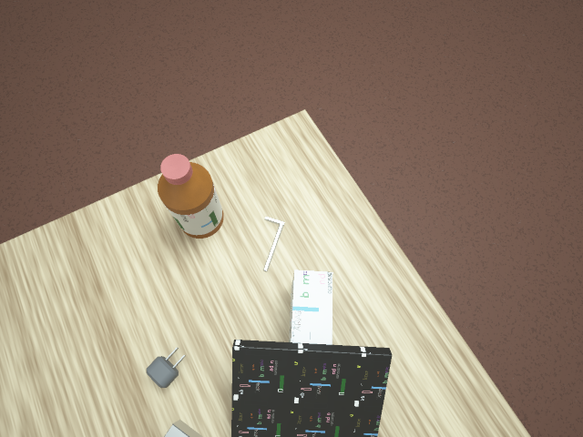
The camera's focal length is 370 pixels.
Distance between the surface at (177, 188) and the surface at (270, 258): 159 millimeters
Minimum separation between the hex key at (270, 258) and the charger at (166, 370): 138 millimeters
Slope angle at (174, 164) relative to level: 0°
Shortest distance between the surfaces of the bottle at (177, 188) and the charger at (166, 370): 141 millimeters
